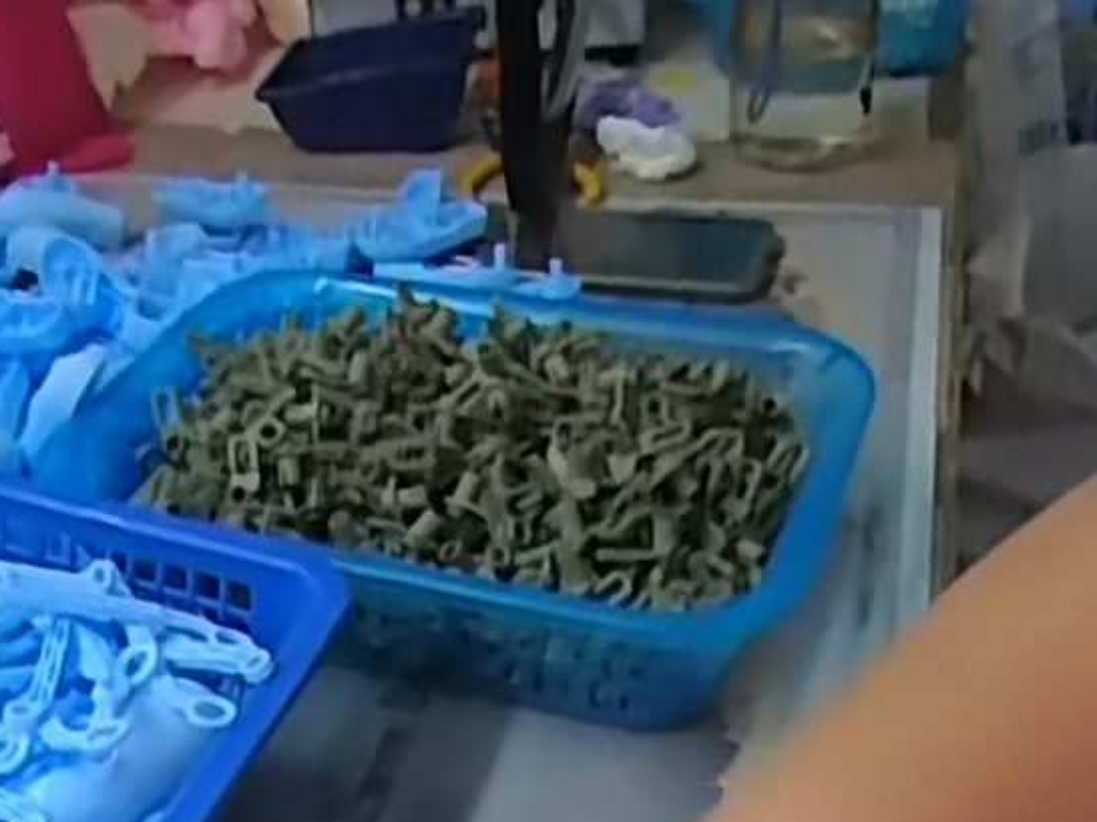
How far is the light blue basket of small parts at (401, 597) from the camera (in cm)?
54.3
